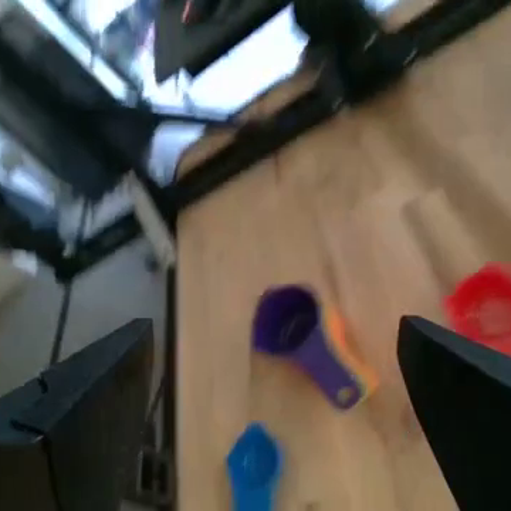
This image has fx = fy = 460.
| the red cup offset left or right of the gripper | 19.5 centimeters right. |
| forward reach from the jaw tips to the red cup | 24.3 centimeters. |
